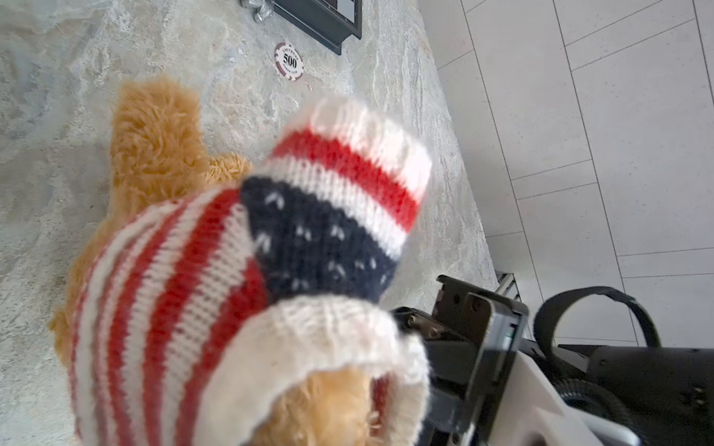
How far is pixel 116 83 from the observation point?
256mm

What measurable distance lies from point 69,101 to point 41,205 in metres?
0.08

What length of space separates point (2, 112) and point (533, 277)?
33.00 inches

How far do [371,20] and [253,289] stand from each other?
565 millimetres

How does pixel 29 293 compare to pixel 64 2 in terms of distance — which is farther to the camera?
pixel 64 2

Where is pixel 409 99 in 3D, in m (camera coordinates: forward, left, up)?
(0.593, -0.078, 0.186)

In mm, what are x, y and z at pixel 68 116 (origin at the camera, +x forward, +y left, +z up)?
(227, 215, 75)

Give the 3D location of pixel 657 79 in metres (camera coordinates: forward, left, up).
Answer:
(0.590, -0.418, 0.190)

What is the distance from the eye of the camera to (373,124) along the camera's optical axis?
82 mm

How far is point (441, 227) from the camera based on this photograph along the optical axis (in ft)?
2.00

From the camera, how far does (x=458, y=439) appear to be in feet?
0.67

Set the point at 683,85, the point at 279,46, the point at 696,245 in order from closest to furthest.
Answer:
the point at 279,46, the point at 683,85, the point at 696,245

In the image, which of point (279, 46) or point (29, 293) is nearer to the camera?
point (29, 293)

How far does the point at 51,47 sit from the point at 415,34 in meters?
0.56

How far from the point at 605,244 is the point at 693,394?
55.0cm

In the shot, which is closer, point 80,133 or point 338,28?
point 80,133

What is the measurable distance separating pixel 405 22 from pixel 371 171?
62.3cm

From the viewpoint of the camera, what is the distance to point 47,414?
0.19 meters

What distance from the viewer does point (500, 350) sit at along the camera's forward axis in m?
0.20

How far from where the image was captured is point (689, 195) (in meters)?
0.61

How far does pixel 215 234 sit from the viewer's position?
75mm

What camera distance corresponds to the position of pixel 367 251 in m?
0.08

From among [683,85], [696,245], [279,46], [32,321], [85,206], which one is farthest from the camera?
[696,245]
